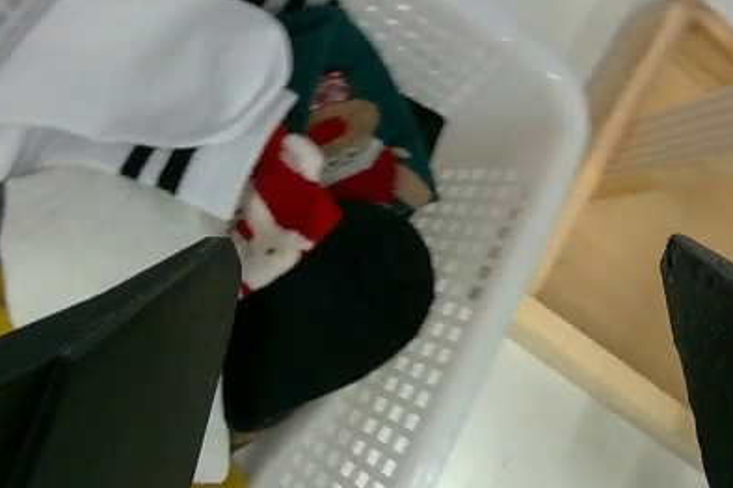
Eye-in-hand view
[request] Which side would I find the white perforated plastic basket at (549, 114) on relative to my fingers, left or right? Answer in a sentence.
[reply] Compared with the jaws, the white perforated plastic basket at (549, 114) is off to the right.
[request] So is the white sock at (131, 86) left of the fingers, or right of them? Answer in a sentence.
[reply] To line up with the white sock at (131, 86), the gripper must shift left.
[request] Teleop check — nudging the hand 100 millimetres forward, would it still be short of the white sock at (131, 86)?
[reply] Yes
[request] How much further along its pointing direction must the tool tip go to reach the level of the white perforated plastic basket at (549, 114), in millimetres? Answer in a sentence.
[reply] In the gripper's forward direction, the gap from the tips to the white perforated plastic basket at (549, 114) measures 162 millimetres.
